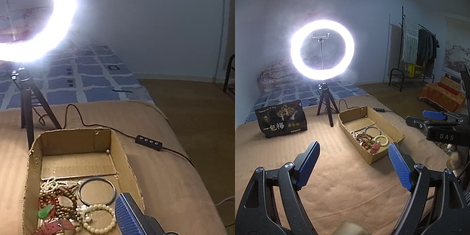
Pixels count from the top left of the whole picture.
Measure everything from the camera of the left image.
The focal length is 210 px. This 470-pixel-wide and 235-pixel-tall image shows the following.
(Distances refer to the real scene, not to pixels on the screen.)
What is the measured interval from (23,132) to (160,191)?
38.8 cm

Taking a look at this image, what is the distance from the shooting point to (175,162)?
48.9 centimetres

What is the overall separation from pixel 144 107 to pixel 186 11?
4.717 ft

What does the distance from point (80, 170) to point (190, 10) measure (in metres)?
1.82

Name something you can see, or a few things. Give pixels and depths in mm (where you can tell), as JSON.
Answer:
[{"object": "stiff bangle", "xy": [98, 191]}, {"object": "jewelry", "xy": [73, 211], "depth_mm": 326}, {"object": "box", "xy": [30, 187], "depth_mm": 323}]

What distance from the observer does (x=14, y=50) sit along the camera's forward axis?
399 millimetres

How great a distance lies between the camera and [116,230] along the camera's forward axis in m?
0.31

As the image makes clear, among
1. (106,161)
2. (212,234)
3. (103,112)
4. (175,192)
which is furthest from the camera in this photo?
(103,112)

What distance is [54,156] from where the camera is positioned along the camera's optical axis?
459mm

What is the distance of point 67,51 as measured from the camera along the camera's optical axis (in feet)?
3.93

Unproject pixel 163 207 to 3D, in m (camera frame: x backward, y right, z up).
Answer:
(-0.374, 0.096, -0.162)

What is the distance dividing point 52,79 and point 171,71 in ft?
4.34

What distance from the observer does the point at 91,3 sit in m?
1.51

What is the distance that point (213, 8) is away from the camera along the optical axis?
5.538ft

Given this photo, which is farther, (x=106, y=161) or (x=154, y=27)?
(x=154, y=27)

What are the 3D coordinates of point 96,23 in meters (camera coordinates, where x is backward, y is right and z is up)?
(-1.597, -0.130, 0.748)

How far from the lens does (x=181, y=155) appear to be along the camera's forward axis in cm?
51.5

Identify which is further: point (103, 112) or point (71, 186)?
point (103, 112)
